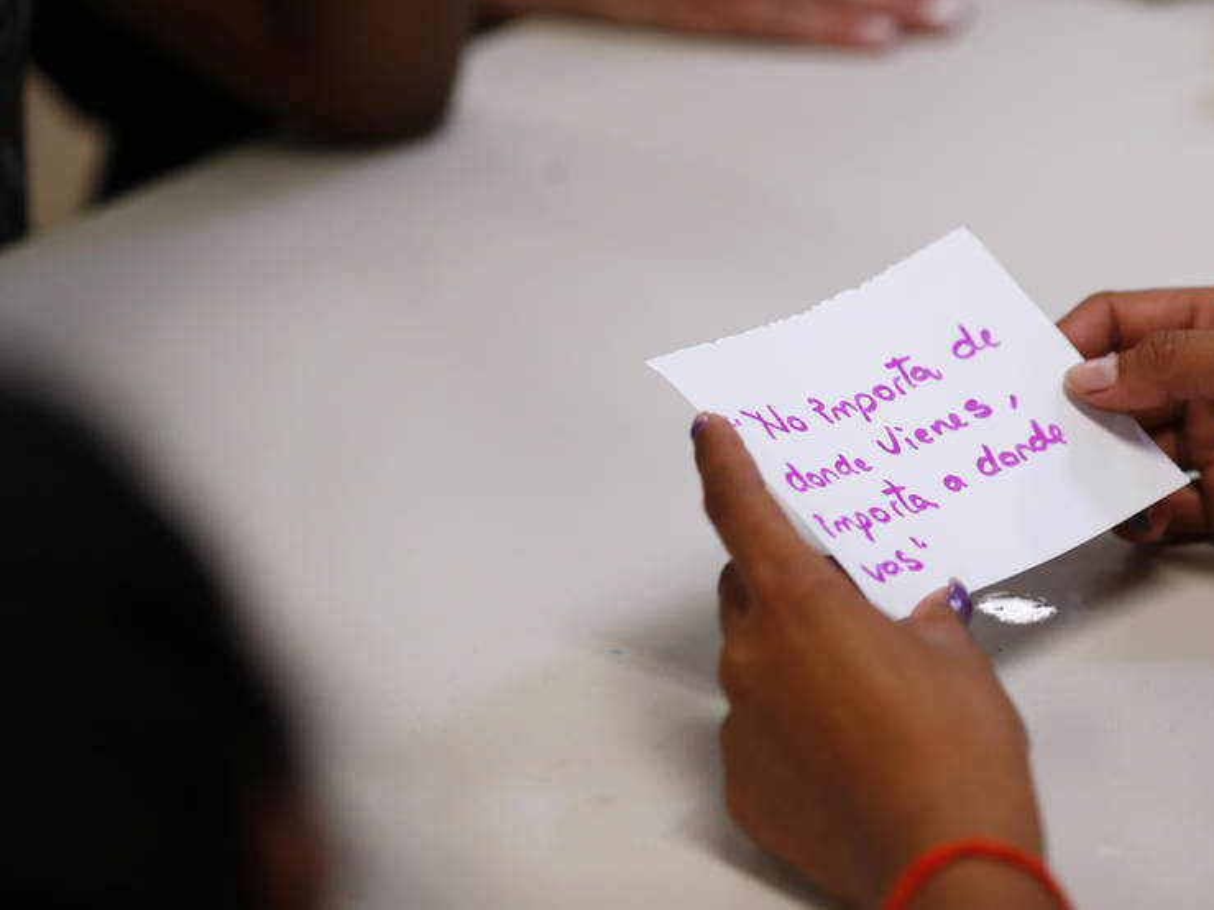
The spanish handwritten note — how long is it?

About 139 millimeters.

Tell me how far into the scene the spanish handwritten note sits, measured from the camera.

About 609 millimeters.

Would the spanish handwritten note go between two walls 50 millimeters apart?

No.

